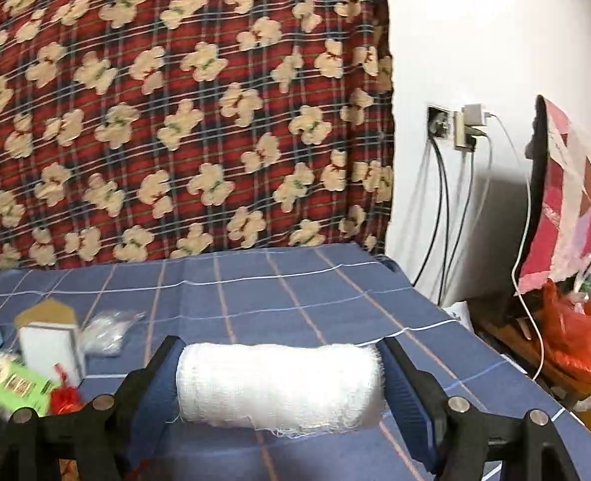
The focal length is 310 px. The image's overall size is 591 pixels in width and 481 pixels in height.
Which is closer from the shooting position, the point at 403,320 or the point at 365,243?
the point at 403,320

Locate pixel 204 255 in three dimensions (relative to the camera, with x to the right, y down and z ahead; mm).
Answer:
(-156, 25, 509)

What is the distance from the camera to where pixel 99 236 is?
455 millimetres

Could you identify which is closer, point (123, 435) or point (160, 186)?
point (123, 435)

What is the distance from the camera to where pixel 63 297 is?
1.127 feet

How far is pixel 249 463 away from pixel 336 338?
0.555 ft

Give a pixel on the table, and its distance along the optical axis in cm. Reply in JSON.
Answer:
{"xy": [326, 295], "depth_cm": 39.6}

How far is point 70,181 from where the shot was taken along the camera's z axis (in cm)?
39.9

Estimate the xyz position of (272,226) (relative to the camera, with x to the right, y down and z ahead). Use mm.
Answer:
(-41, -25, 554)

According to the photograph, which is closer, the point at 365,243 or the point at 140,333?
the point at 140,333

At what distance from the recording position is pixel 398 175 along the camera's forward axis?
2.025 feet

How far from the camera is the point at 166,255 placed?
0.51m

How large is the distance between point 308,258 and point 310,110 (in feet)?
0.85

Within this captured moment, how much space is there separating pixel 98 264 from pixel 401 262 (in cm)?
63.3

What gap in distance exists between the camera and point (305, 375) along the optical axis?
0.321 feet

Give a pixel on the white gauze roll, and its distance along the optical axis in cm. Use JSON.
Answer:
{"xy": [278, 392], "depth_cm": 9.4}

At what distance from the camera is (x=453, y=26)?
554 millimetres

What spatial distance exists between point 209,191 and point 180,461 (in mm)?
417

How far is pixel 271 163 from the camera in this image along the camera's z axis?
0.52 meters
